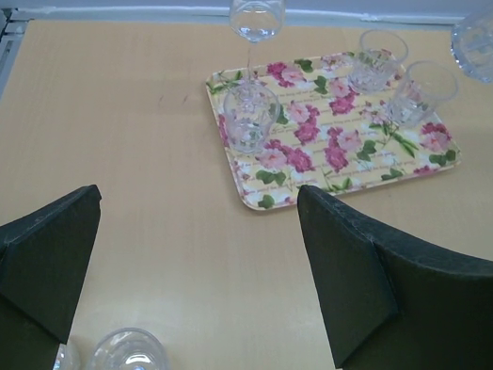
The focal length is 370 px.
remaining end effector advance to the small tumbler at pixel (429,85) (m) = 0.274
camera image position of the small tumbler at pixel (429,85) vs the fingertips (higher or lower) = higher
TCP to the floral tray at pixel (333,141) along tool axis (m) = 0.230
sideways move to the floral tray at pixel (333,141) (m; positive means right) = +0.163
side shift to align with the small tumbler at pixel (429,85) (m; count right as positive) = +0.280
